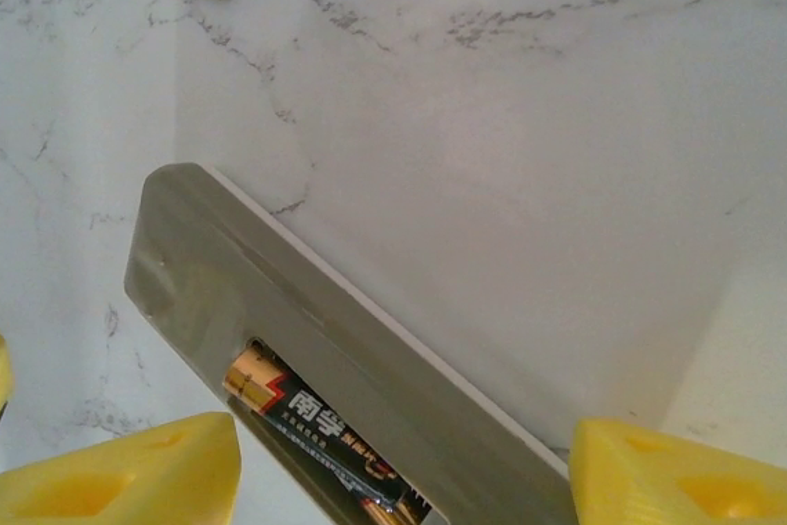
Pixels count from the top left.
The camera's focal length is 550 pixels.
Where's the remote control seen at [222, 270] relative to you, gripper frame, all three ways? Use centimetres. Left by 4.1 cm / up by 1.3 cm / forward by 3.7 cm.
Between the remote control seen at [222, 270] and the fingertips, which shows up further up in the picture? The remote control seen at [222, 270].
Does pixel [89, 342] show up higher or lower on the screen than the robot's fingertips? Higher.
